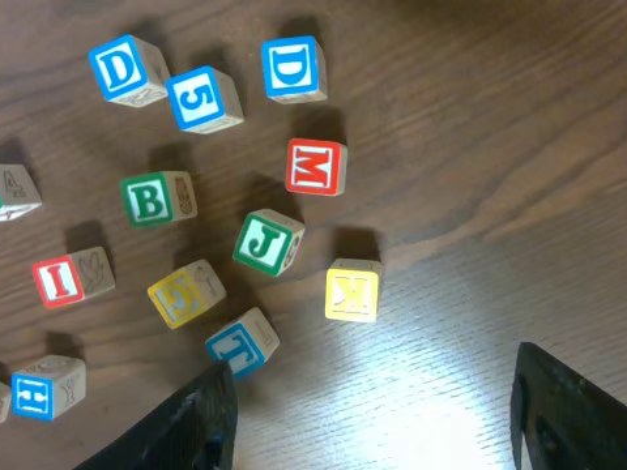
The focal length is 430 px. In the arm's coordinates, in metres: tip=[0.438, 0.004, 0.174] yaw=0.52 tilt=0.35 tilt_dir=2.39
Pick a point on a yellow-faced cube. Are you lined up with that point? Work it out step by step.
Yellow-faced cube: at (354, 274)
Going straight down, the gripper lands at: (394, 261)
Error right in the picture: about -0.021 m
Error up in the picture: about -0.003 m
Picture right, in the arm's axes = (cos(yaw), sin(yaw)) = (cos(0.52), sin(0.52)) = (0.868, 0.497)
Picture up, in the arm's axes = (-sin(yaw), cos(yaw)) = (-0.497, 0.868)
Move = error right * picture right + error up * picture up = -0.021 * (0.868, 0.497) + (-0.003) * (-0.497, 0.868) = (-0.017, -0.013) m
Goal = tip + move = (0.438, 0.004) + (-0.017, -0.013) = (0.421, -0.009) m
Length of the move = sqrt((-0.017)^2 + (-0.013)^2) = 0.021 m
Lined up (within 0.02 m)? 0.021 >= 0.02, so no
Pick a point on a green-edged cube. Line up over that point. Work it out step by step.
Green-edged cube: at (160, 197)
Going straight down, the gripper lands at: (394, 261)
Error right in the picture: about -0.140 m
Error up in the picture: about 0.041 m
Picture right, in the arm's axes = (cos(yaw), sin(yaw)) = (cos(0.52), sin(0.52)) = (0.868, 0.497)
Picture up, in the arm's axes = (-sin(yaw), cos(yaw)) = (-0.497, 0.868)
Move = error right * picture right + error up * picture up = -0.140 * (0.868, 0.497) + 0.041 * (-0.497, 0.868) = (-0.142, -0.034) m
Goal = tip + move = (0.438, 0.004) + (-0.142, -0.034) = (0.296, -0.030) m
Length of the move = sqrt((-0.142)^2 + (-0.034)^2) = 0.146 m
Lined up to begin with (within 0.02 m)? 0.146 >= 0.02, so no
